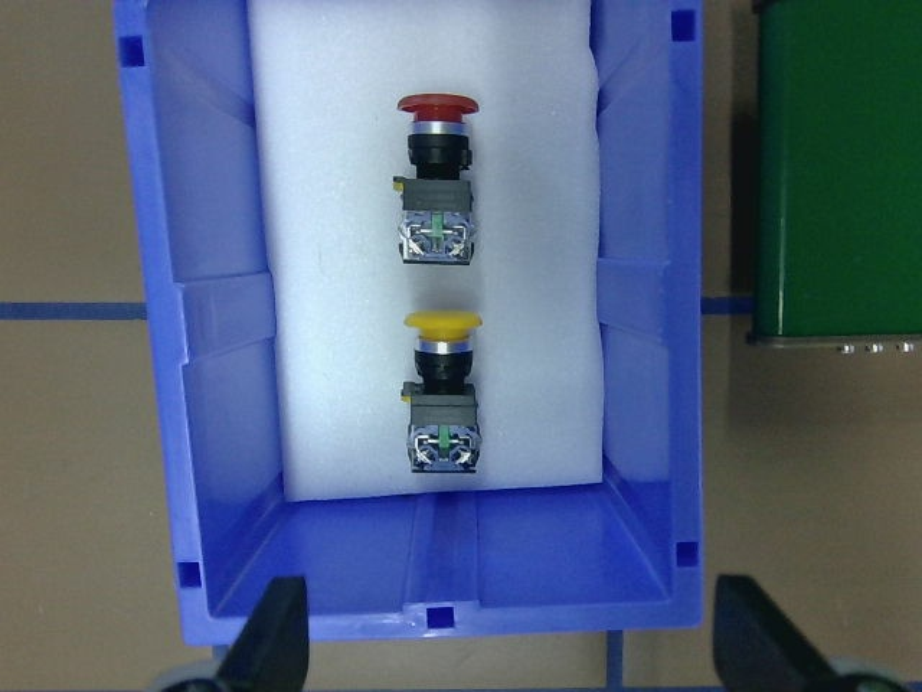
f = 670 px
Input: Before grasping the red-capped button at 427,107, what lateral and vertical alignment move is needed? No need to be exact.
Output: It needs 3 centimeters left and 15 centimeters up.
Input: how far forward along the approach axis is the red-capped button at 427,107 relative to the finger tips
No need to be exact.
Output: Looks like 16 centimeters.
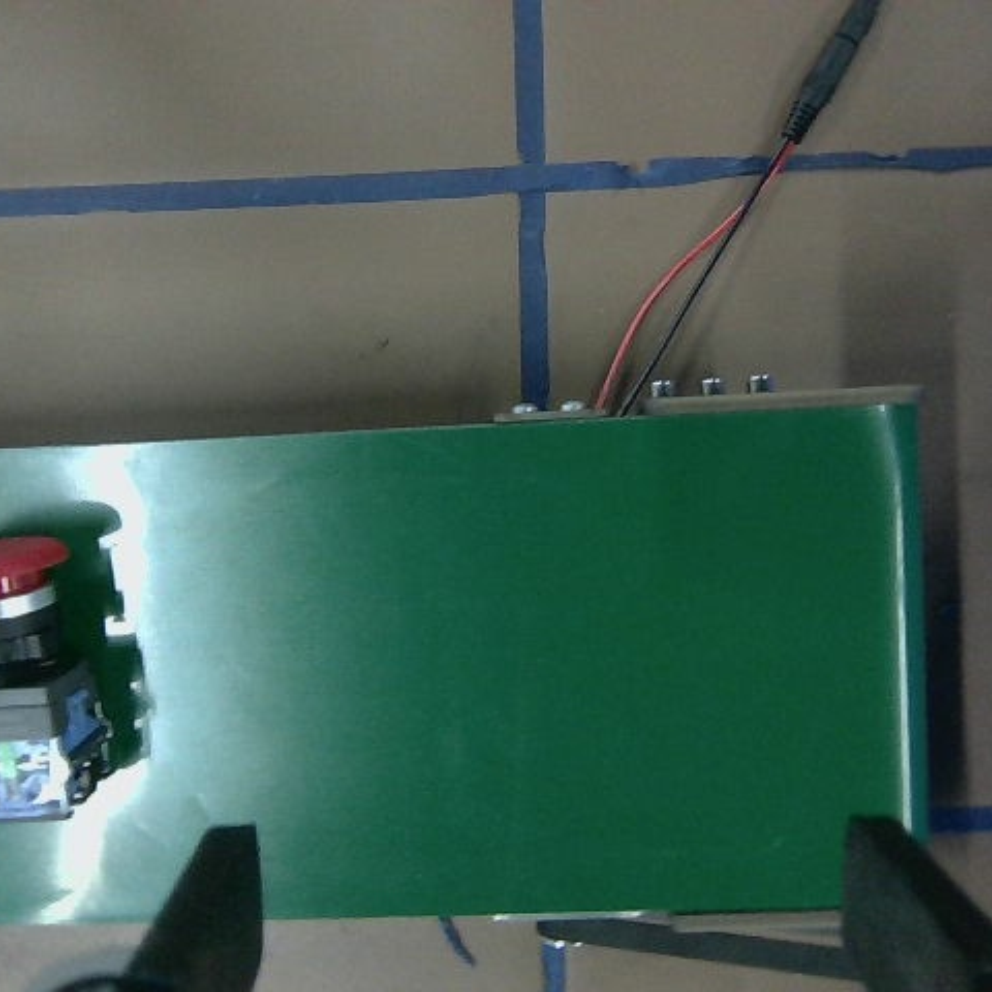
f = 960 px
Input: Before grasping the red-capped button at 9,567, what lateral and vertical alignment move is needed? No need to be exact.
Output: It needs 15 centimeters left and 2 centimeters up.
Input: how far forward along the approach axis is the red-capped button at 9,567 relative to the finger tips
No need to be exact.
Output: Looks like 12 centimeters.
